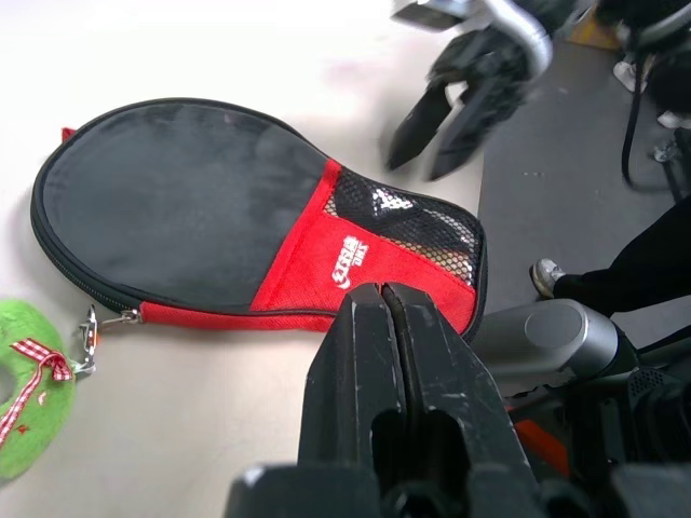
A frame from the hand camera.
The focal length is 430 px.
1. How far back is point (265, 229) relative to point (312, 368), as seen by the camera? Report lengths in centimeters. Round it. Tell me briefly.
Point (265, 229) is 18 cm farther back.
2. Is it point (649, 56) or point (211, 404) that's closer to the camera? Tell me briefly.
point (211, 404)
3. What depth does the camera see point (11, 444) at? Report lengths in centimeters. Round it. Tell me briefly.
I'd say 17 cm.
4. Point (122, 175): less than 40 cm from camera?
yes
5. Guess how far point (119, 245) is from the lens. Report lengths in centimeters. Round it. Tell me briefly.
22 cm, roughly.
